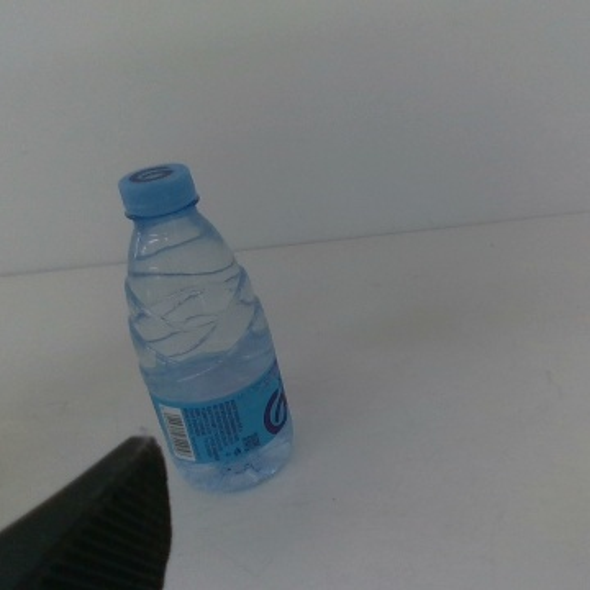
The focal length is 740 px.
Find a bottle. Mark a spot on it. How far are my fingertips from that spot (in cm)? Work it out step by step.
Where the fingertips would meet: pixel (395, 492), depth ~ 11.9 cm
Bottle: pixel (199, 328), depth ~ 33.9 cm
Ahead = object depth - fingertip depth = 33.9 - 11.9 = 22.0 cm
Right of the fingertips ~ -7.7 cm
Down from the fingertips ~ -1.6 cm
Total distance = sqrt(ahead**2 + right**2 + down**2) = sqrt(22.0**2 + (-7.7)**2 + (-1.6)**2) = 23.4 cm
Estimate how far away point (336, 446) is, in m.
0.406
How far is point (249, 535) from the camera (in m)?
0.357
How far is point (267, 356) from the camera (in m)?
0.368
